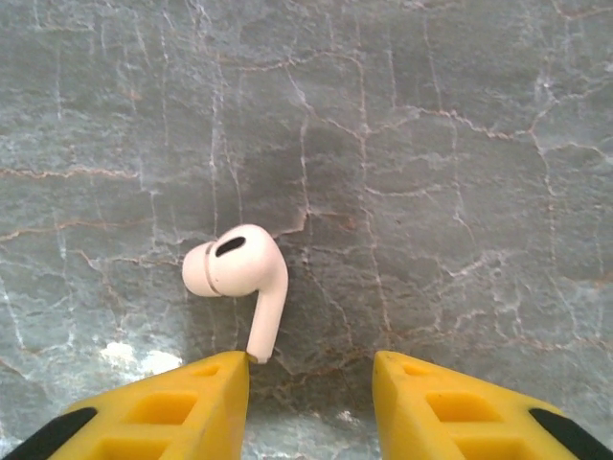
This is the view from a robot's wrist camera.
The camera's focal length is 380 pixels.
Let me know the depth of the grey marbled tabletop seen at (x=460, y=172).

Around 90 mm

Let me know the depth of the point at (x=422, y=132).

Around 89 mm

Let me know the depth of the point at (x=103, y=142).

Around 89 mm

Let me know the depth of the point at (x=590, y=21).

Around 87 mm

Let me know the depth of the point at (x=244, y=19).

Around 86 mm

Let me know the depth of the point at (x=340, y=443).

Around 98 mm

